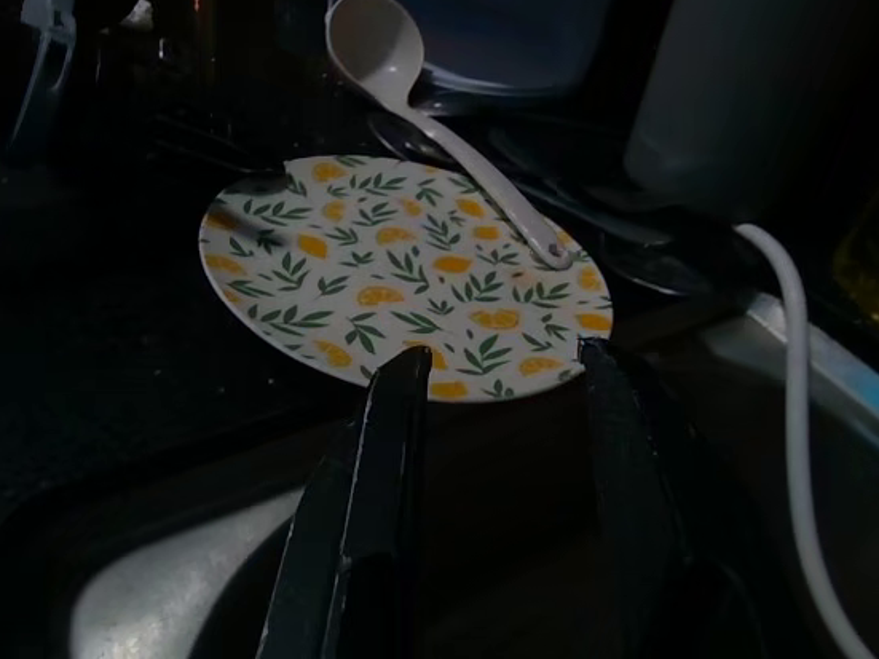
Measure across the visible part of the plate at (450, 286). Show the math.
Actual span ≈ 19.9 cm
Endpoints: (200, 236), (611, 319)
Span in pixels = sqrt((611 - 200)^2 + (319 - 236)^2) = 419 px
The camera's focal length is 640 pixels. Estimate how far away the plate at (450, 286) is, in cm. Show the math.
Distance from the camera = focal length * actual span / span in pixels = 640 * 19.9 / 419 = 30.4 cm
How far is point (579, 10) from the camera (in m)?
0.504
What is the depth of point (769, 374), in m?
0.366
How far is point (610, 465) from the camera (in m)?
0.090
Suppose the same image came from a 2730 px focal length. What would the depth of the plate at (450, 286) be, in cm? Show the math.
Distance from the camera = focal length * actual span / span in pixels = 2730 * 19.9 / 419 = 129.7 cm
